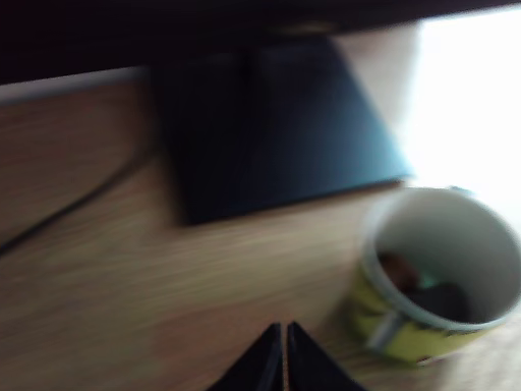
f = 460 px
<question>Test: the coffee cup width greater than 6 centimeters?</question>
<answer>yep</answer>
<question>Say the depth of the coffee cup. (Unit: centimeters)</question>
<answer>31.6</answer>
